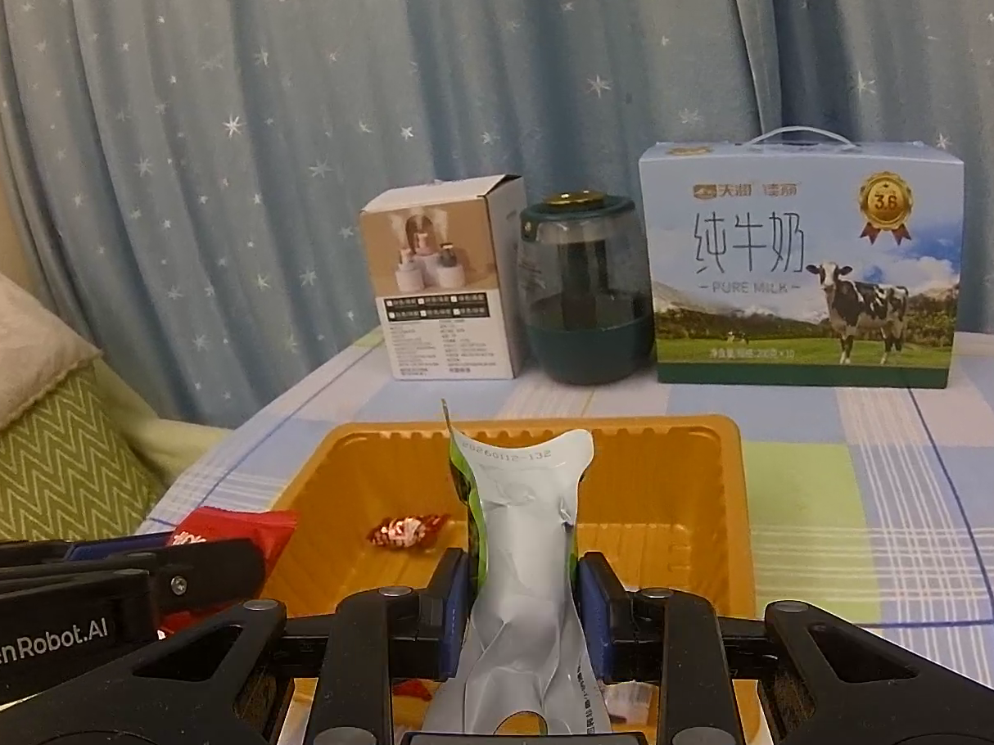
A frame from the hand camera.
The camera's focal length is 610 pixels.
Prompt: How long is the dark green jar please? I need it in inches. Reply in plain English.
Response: The true length of the dark green jar, not its pixel size, is 6.9 inches.

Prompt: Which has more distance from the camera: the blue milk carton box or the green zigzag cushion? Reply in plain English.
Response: Of the pair the green zigzag cushion and the blue milk carton box, the one farther out is the green zigzag cushion.

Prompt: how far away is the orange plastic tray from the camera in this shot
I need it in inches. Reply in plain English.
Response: From the lens, the orange plastic tray is about 14.8 inches away.

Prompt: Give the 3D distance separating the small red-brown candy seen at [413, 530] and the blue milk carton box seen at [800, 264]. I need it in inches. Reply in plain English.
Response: The vector from the small red-brown candy seen at [413, 530] to the blue milk carton box seen at [800, 264] has a length of 14.4 inches.

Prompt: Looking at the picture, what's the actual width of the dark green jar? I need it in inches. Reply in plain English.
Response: The true width of the dark green jar is 4.5 inches.

